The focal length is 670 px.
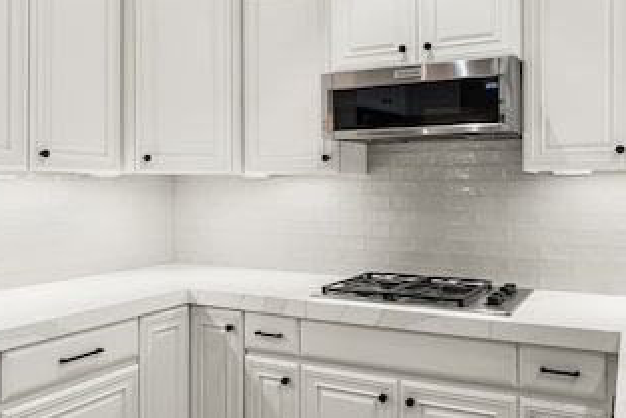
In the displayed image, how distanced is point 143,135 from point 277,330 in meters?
1.04

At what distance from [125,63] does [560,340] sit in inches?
82.4

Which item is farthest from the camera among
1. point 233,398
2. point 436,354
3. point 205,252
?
point 205,252

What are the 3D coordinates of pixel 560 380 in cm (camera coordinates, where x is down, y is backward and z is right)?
(54, -216, 78)

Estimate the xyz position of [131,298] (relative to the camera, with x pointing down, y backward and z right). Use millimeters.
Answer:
(331, -2600, -687)

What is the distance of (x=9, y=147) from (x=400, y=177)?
1.62 metres

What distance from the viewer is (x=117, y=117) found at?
9.65 feet

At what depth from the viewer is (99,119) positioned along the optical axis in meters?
2.84

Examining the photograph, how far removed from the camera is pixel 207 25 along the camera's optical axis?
119 inches

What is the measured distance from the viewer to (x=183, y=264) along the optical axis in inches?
144

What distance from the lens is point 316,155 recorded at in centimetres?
293

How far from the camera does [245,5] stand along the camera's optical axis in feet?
10.1

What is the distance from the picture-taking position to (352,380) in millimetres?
2498

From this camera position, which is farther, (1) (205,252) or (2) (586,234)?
(1) (205,252)

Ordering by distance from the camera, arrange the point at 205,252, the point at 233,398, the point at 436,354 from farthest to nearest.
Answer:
the point at 205,252 → the point at 233,398 → the point at 436,354

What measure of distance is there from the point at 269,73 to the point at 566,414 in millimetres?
1824

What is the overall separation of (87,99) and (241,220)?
1036 mm

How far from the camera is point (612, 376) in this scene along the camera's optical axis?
6.87ft

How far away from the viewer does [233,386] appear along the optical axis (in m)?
2.77

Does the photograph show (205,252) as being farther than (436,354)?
Yes

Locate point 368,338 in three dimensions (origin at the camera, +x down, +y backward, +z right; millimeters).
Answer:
(458, -2460, 199)

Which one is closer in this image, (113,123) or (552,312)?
(552,312)

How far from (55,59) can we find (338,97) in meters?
1.13
